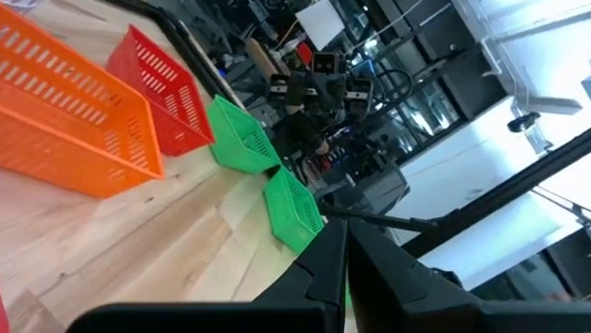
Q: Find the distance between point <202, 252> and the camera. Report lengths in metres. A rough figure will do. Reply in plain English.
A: Point <202, 252> is at a depth of 0.4 m.
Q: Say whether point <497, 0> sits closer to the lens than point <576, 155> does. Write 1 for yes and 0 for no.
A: 0
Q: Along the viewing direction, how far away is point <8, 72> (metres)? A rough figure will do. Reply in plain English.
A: The distance from the camera to point <8, 72> is 0.3 m.
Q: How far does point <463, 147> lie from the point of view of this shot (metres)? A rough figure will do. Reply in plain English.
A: The depth at point <463, 147> is 4.2 m.
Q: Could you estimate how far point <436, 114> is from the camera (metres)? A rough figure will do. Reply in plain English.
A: Point <436, 114> has a depth from the camera of 4.2 m.
